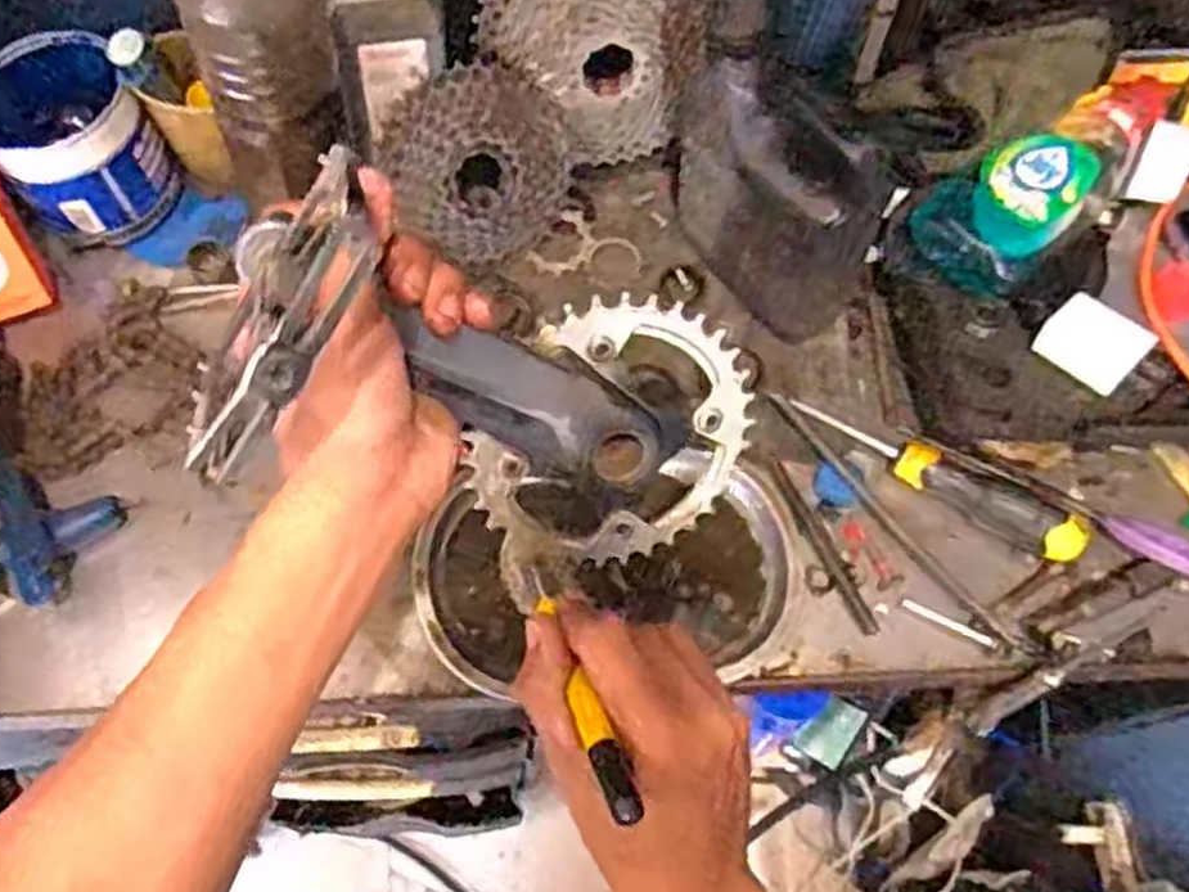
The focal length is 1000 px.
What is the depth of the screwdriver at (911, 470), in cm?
61.5
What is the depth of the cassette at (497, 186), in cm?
64.5
